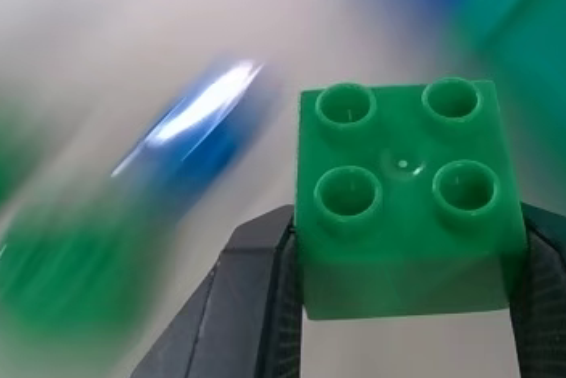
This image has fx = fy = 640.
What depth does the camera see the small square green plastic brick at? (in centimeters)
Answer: Looks like 8.9 centimetres.
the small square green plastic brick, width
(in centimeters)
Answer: Probably around 3.1 centimetres.
